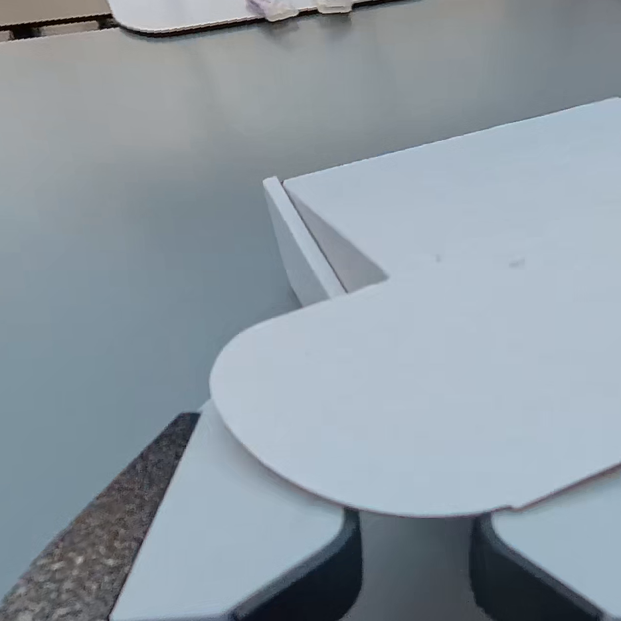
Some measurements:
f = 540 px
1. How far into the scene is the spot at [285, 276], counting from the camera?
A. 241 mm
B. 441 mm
A.
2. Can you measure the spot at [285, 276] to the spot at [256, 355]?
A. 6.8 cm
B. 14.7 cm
B.
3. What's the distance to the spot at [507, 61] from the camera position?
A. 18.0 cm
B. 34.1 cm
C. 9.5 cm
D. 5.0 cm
B.
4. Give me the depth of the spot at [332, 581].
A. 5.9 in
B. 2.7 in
B.
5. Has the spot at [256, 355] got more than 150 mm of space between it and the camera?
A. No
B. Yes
A.
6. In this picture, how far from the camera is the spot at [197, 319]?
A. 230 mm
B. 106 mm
A.
